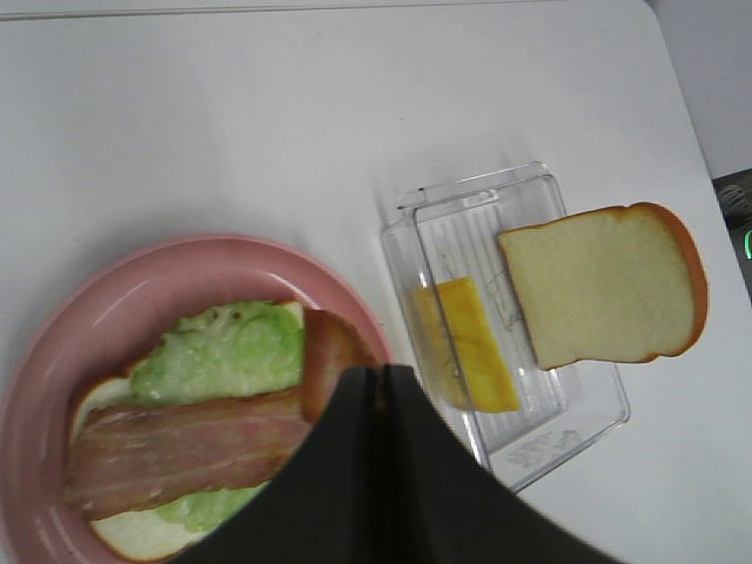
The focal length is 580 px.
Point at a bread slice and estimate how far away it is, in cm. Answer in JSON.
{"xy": [609, 282], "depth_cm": 37.7}
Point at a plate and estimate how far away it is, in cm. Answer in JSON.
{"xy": [111, 322], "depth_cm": 30.2}
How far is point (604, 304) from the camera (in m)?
0.384
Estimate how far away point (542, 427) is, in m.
0.437
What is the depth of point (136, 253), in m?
0.292
